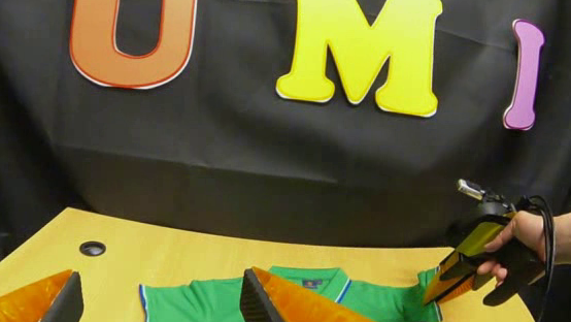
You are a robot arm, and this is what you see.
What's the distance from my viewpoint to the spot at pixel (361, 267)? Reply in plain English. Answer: The spot at pixel (361, 267) has a depth from the camera of 64.7 cm.
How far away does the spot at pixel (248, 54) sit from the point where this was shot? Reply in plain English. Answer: The spot at pixel (248, 54) sits 58.5 cm from the camera.
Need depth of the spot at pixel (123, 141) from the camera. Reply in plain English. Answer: The spot at pixel (123, 141) lies at roughly 59.9 cm from the camera.
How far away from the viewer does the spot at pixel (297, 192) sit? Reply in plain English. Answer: The spot at pixel (297, 192) has a depth from the camera of 65.7 cm.
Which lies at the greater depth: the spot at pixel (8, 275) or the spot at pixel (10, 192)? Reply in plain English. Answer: Seen from the camera, of the spot at pixel (8, 275) and the spot at pixel (10, 192) the further one is the spot at pixel (10, 192).
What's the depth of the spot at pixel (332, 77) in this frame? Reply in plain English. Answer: Relative to the camera, the spot at pixel (332, 77) sits at a depth of 60.5 cm.
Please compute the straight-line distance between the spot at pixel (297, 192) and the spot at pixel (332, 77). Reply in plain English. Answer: The 3D distance between the spot at pixel (297, 192) and the spot at pixel (332, 77) comes to 25.8 cm.
